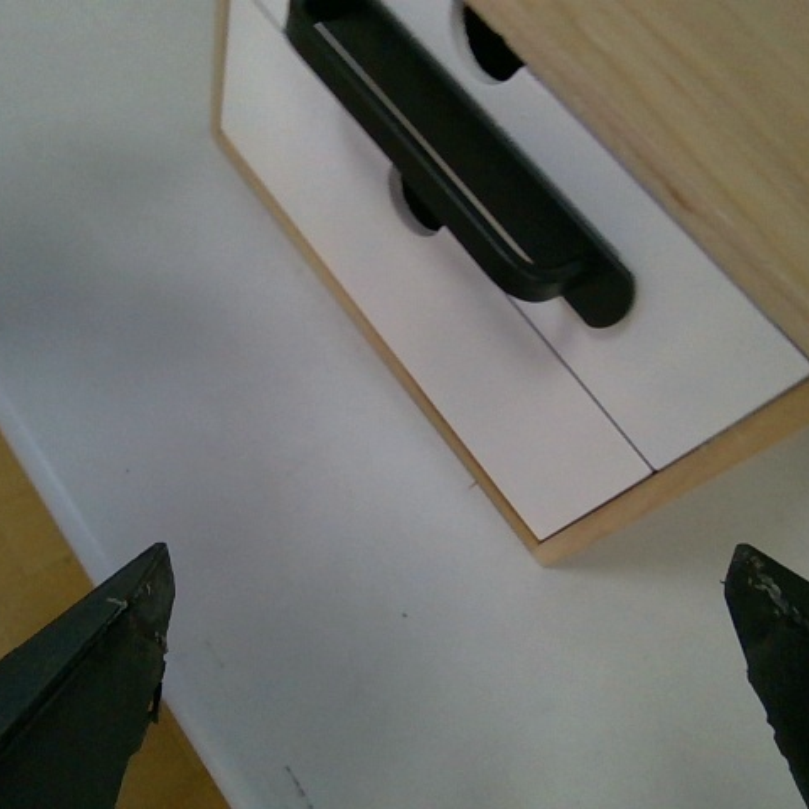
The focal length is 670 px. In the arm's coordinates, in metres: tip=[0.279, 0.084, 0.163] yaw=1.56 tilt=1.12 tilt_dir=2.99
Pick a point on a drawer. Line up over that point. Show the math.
Drawer: at (545, 442)
Where the gripper would land: (247, 747)
Gap right in the image ≈ 0.112 m
Gap up in the image ≈ 0.123 m
Image right, in the arm's axes = (cos(yaw), sin(yaw)) = (cos(1.56), sin(1.56)) = (0.011, 1.000)
Image up, in the arm's axes = (-sin(yaw), cos(yaw)) = (-1.000, 0.011)
Move = gap right × image right + gap up × image up = 0.112 × (0.011, 1.000) + 0.123 × (-1.000, 0.011) = (-0.122, 0.113) m
New position = tip + move = (0.279, 0.084) + (-0.122, 0.113) = (0.157, 0.197) m
Distance to move = √((-0.122)² + 0.113²) = 0.166 m
Already lined up (within 0.02 m)? 0.166 ≥ 0.02, so no
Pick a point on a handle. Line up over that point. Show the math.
Handle: at (459, 164)
Where the gripper would land: (247, 747)
Gap right in the image ≈ 0.035 m
Gap up in the image ≈ 0.177 m
Image right, in the arm's axes = (cos(yaw), sin(yaw)) = (cos(1.56), sin(1.56)) = (0.011, 1.000)
Image up, in the arm's axes = (-sin(yaw), cos(yaw)) = (-1.000, 0.011)
Move = gap right × image right + gap up × image up = 0.035 × (0.011, 1.000) + 0.177 × (-1.000, 0.011) = (-0.177, 0.037) m
New position = tip + move = (0.279, 0.084) + (-0.177, 0.037) = (0.102, 0.121) m
Distance to move = √((-0.177)² + 0.037²) = 0.181 m
Already lined up (within 0.02 m)? 0.181 ≥ 0.02, so no
